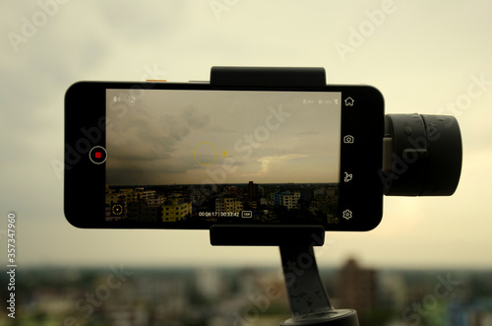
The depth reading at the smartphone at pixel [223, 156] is 32.7 centimeters.
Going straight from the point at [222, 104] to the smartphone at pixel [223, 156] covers 2.5 centimeters.
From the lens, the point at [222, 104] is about 32.8 centimeters away.
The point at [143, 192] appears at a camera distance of 33.4 centimeters.
